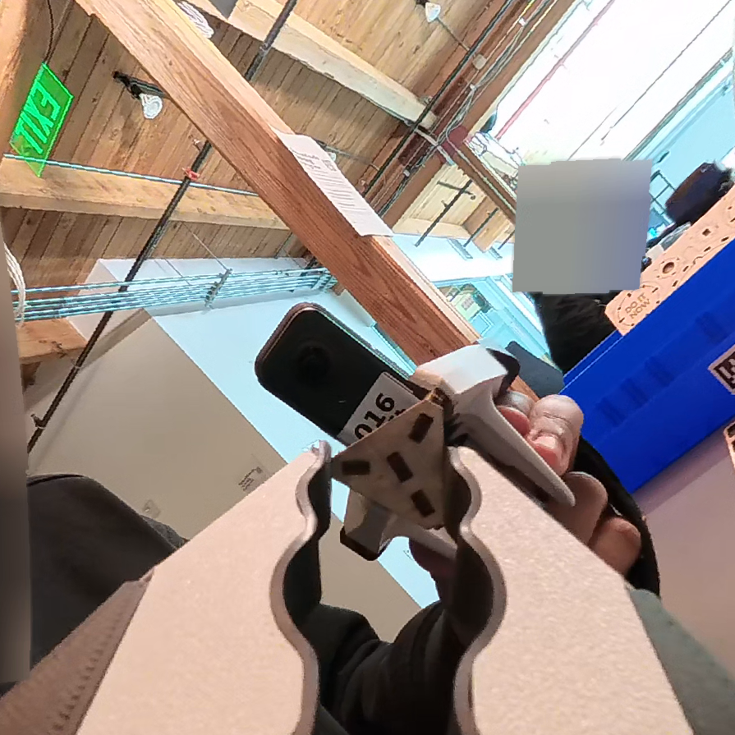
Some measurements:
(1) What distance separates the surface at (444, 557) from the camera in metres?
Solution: 0.21 meters
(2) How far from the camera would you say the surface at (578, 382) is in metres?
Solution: 0.52 meters
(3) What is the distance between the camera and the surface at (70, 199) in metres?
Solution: 3.76 meters
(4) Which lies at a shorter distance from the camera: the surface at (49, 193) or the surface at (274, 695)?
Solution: the surface at (274, 695)
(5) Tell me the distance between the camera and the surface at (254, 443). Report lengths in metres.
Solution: 4.58 meters
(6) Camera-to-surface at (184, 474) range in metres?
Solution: 4.83 meters
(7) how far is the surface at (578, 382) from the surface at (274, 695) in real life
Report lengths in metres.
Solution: 0.49 meters
